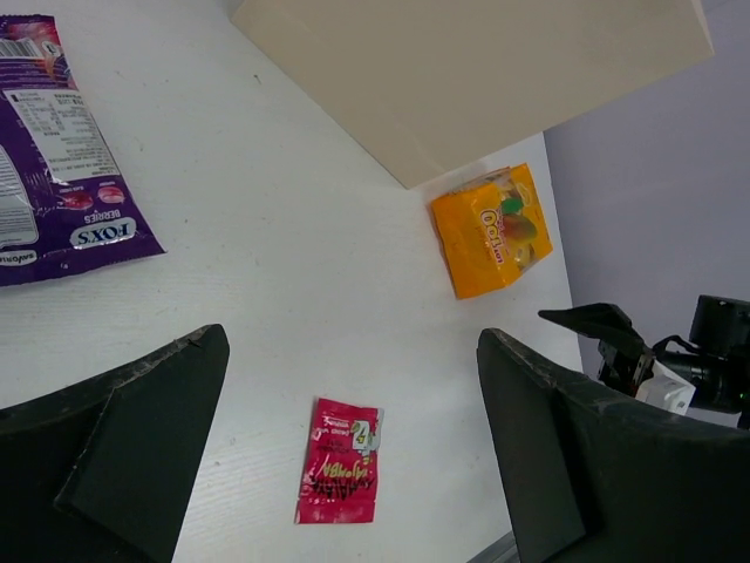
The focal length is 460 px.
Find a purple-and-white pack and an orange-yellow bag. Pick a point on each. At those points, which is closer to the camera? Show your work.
Purple-and-white pack: pixel (72, 219), depth ≈ 29.1 cm
Orange-yellow bag: pixel (490, 223), depth ≈ 55.9 cm
Compare the depths: 29.1 < 55.9
Answer: purple-and-white pack
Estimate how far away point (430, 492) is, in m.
0.505
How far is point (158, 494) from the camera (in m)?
0.103
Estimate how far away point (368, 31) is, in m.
0.379
